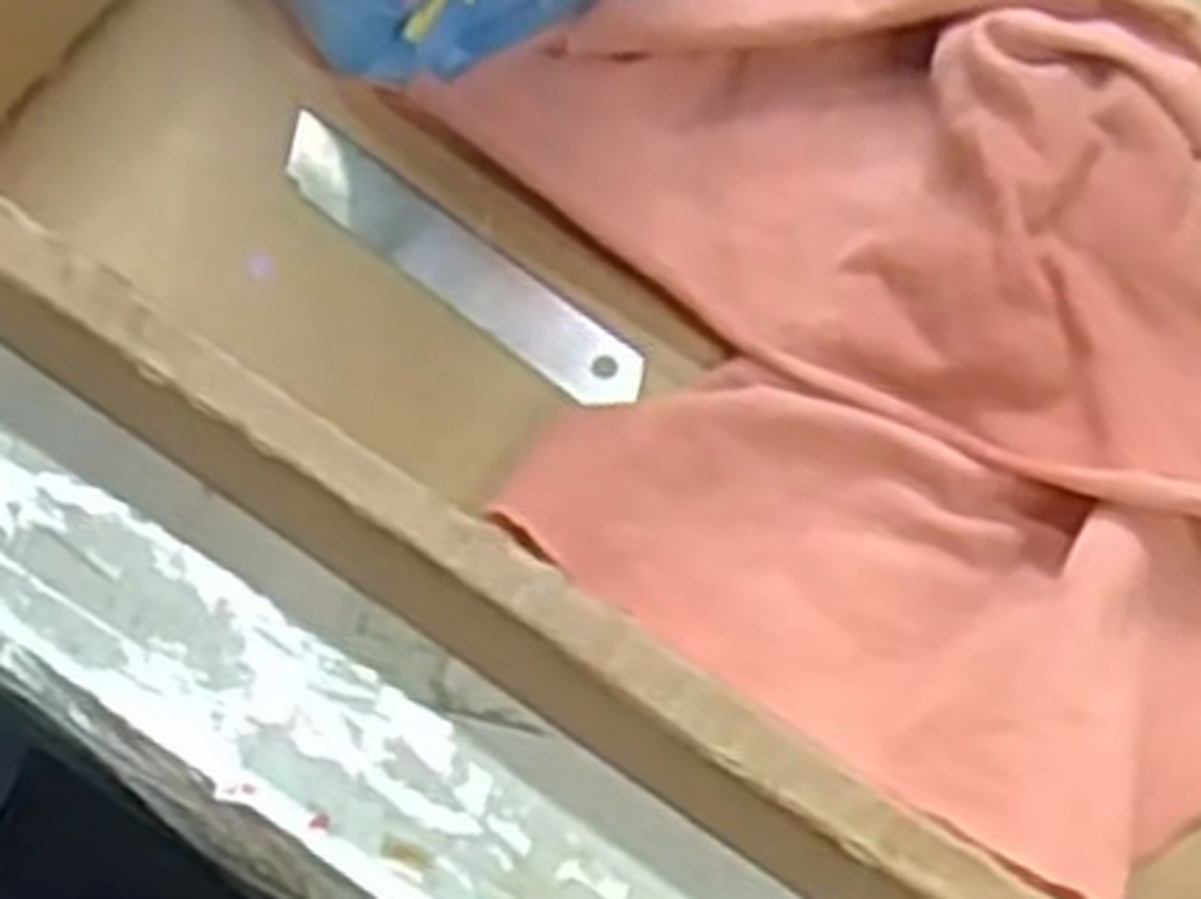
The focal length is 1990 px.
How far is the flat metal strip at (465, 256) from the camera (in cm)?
42.5
